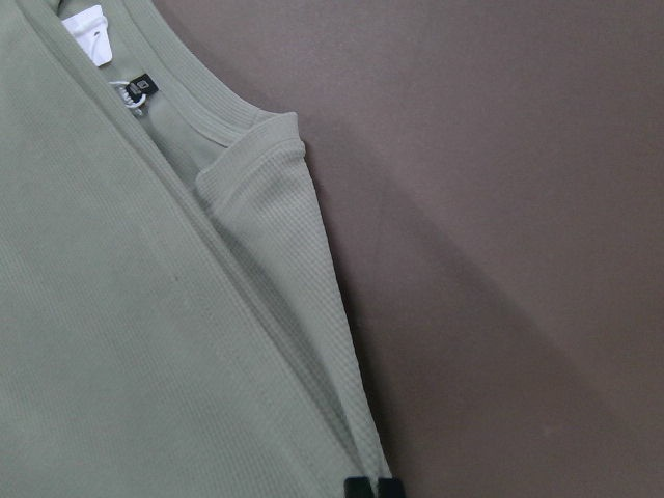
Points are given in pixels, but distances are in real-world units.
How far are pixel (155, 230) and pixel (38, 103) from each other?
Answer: roughly 10.8 cm
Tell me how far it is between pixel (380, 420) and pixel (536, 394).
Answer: roughly 6.6 cm
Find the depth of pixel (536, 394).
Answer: roughly 19.8 cm
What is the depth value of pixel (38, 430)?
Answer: roughly 24.4 cm
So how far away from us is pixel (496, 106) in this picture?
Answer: roughly 21.7 cm
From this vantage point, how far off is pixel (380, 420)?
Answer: roughly 20.9 cm
